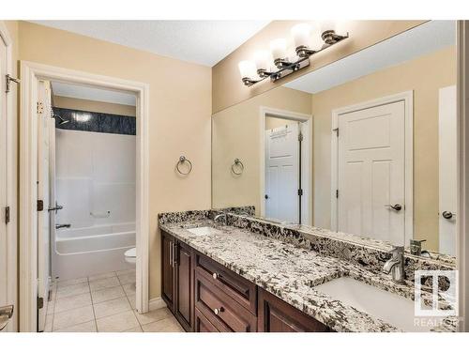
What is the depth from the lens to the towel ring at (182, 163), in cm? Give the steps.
Edges: (184, 155), (184, 175)
Real size across the view ≈ 20.0 cm
Apparent size = 175 - 155 = 20 px
Focal length ≈ 240 px
Distance from the camera = focal length · real size / apparent size = 240 · 20.0 / 20 = 240.0 cm
